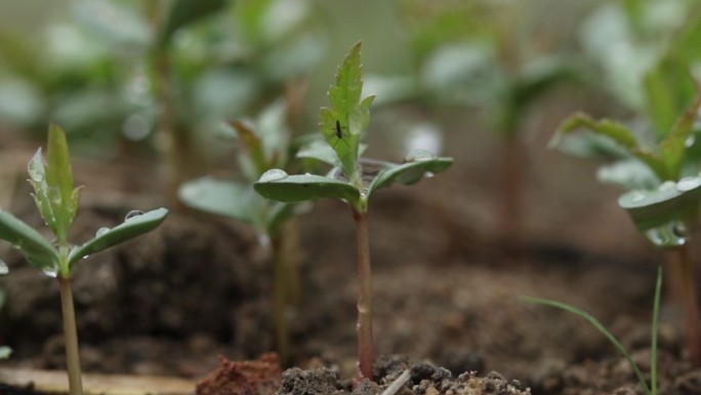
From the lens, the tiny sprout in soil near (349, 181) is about 21.3 cm away.
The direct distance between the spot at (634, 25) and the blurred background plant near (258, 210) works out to 13.8 cm.
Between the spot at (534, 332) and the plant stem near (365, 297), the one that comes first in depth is the plant stem near (365, 297).
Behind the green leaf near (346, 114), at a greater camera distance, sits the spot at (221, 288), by 7.3 cm.
